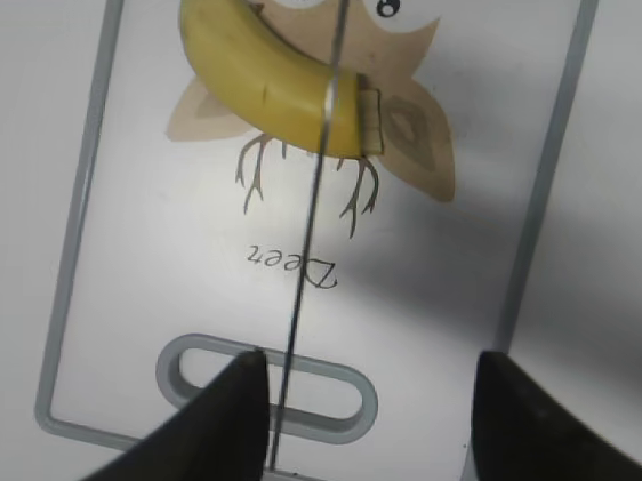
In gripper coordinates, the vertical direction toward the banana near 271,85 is up.
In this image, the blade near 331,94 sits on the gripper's left.
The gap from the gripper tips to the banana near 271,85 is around 0.151 metres.
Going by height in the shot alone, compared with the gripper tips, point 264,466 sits lower.
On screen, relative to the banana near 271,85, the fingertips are lower.
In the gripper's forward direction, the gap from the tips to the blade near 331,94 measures 0.135 metres.
